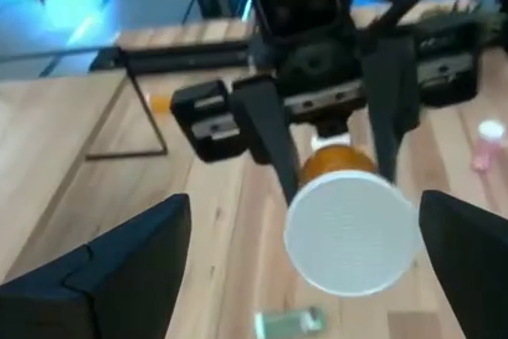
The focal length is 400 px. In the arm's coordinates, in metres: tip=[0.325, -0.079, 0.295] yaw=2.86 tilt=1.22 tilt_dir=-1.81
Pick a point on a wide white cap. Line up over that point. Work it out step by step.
Wide white cap: pixel (349, 229)
Spot straight below the gripper: (313, 297)
Offset right in the picture ≈ 0.014 m
Offset up in the picture ≈ 0.013 m
Picture right, in the arm's axes = (cos(yaw), sin(yaw)) = (cos(2.86), sin(2.86)) = (-0.961, 0.278)
Picture up, in the arm's axes = (-sin(yaw), cos(yaw)) = (-0.278, -0.961)
Move = offset right × picture right + offset up × picture up = 0.014 × (-0.961, 0.278) + 0.013 × (-0.278, -0.961) = (-0.017, -0.009) m
Target = tip + move = (0.325, -0.079) + (-0.017, -0.009) = (0.308, -0.088) m
Distance to move = √((-0.017)² + (-0.009)²) = 0.019 m
Already lined up (within 0.02 m)? 0.019 < 0.02, so yes
